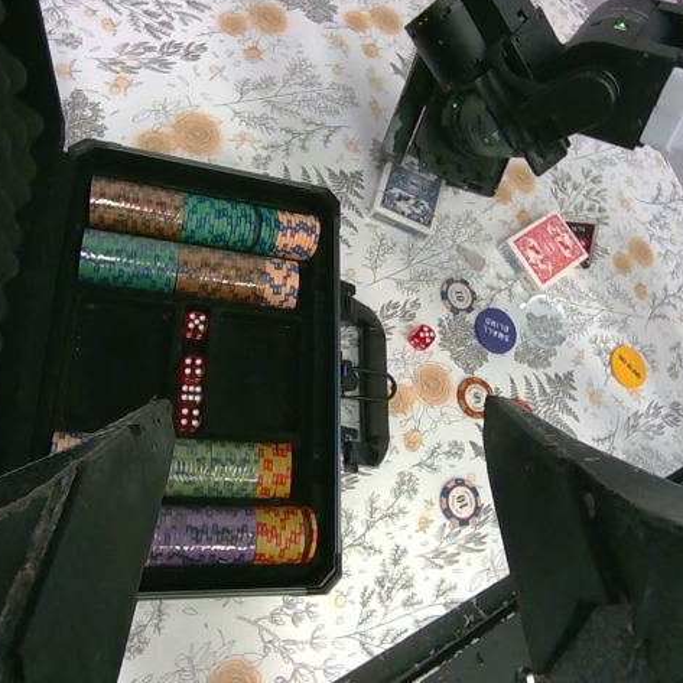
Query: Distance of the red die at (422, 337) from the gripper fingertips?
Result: About 379 millimetres straight-line.
